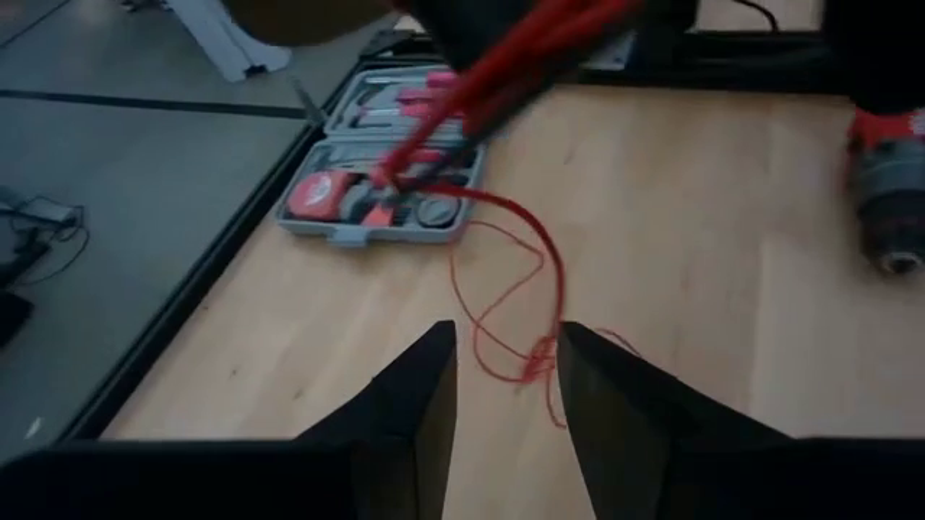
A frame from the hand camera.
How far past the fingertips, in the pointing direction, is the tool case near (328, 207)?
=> 35.2 cm.
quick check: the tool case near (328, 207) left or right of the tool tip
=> Left.
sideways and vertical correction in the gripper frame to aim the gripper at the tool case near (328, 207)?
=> 14.5 cm left / 4.8 cm down.
